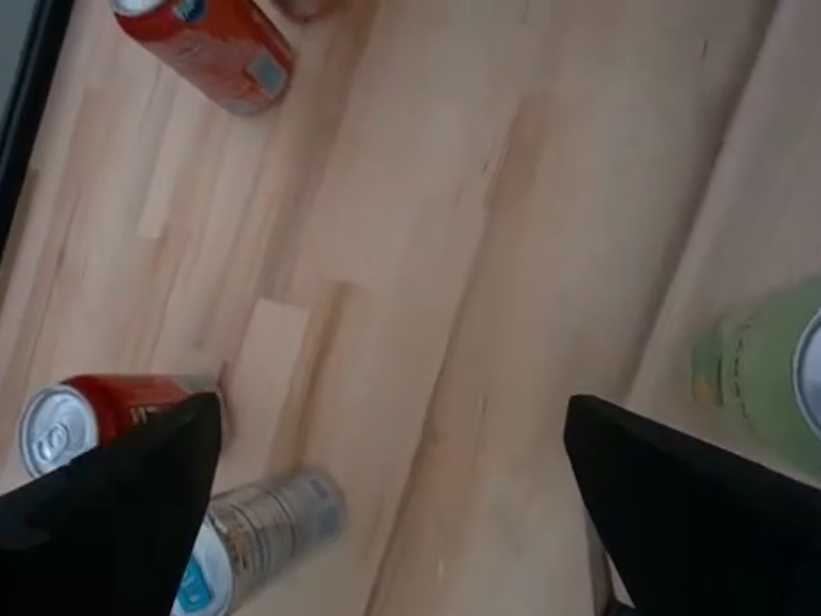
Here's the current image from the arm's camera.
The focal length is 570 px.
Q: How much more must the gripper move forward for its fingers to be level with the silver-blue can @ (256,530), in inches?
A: Still 4.7 in.
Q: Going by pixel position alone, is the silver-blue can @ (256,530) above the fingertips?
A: No.
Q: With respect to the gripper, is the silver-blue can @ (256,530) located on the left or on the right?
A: Confirmed: left.
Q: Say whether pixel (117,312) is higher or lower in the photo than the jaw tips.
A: In the photo, pixel (117,312) appears higher than the jaw tips.
